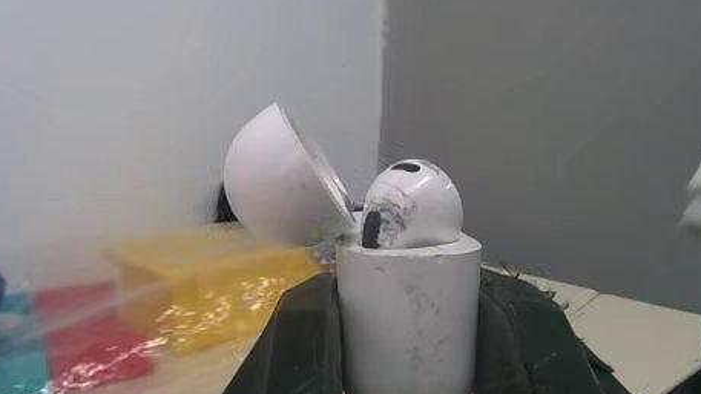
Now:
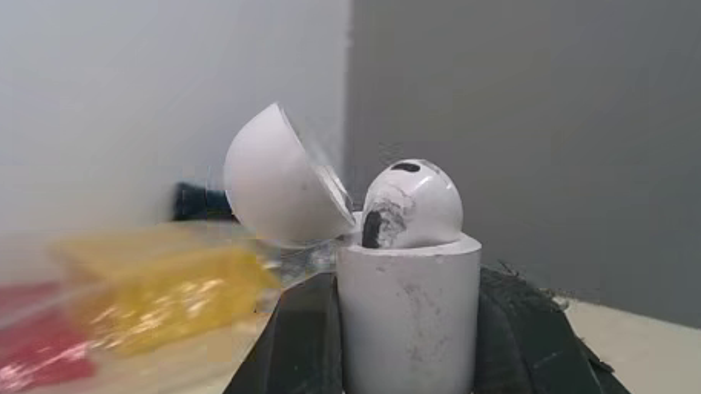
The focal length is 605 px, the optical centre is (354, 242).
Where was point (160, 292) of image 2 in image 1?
[218, 291]
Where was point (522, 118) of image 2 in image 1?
[561, 115]
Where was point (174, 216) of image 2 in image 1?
[218, 217]
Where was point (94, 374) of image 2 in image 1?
[158, 373]
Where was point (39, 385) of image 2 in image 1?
[106, 383]
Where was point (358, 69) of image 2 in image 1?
[393, 69]
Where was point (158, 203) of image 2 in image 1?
[205, 204]
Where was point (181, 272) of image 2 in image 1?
[238, 271]
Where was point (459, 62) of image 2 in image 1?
[496, 59]
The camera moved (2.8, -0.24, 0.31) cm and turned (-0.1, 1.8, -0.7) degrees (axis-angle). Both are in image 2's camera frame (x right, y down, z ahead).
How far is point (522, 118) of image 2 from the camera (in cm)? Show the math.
Match in image 1: (561, 115)
Lens distortion: small
Without the rotation = (561, 115) rotated by (0.1, -1.8, 0.7) degrees = (542, 118)
Disparity in x = 542 - 522 = 20 px
Pixels from centre = 542 - 354 = 188 px
Depth = (focal length * move right - pixels from centre * move ahead) / disparity = (605 * 2.8 - 188 * 0.31) / 20 = (1694 - 58.28) / 20 = 1635.72 / 20 = 81.8 cm
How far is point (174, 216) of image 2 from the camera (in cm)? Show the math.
Match in image 1: (218, 217)
Lens distortion: small
Without the rotation = (218, 217) rotated by (0.1, -1.8, 0.7) degrees = (198, 214)
Disparity in x = 198 - 174 = 24 px
Pixels from centre = 198 - 354 = -156 px
Depth = (focal length * move right - pixels from centre * move ahead) / disparity = (605 * 2.8 - (-156) * 0.31) / 24 = (1694 - (-48.36)) / 24 = 1742.36 / 24 = 72.6 cm
